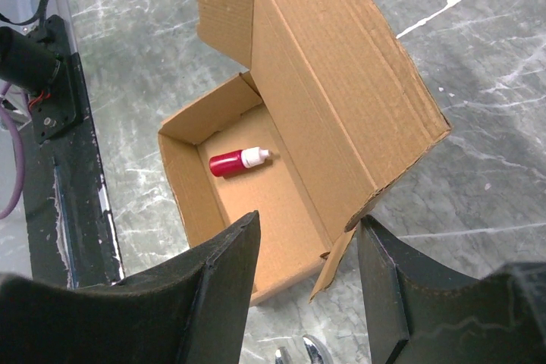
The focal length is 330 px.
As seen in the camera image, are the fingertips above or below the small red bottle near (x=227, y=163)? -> below
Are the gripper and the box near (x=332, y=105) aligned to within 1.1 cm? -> no
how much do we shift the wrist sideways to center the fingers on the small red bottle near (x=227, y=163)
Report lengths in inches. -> 3.3 in left
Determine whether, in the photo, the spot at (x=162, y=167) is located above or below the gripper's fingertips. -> above
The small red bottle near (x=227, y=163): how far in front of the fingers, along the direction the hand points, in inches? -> roughly 5.1 in
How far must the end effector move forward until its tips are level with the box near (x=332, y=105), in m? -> roughly 0.056 m
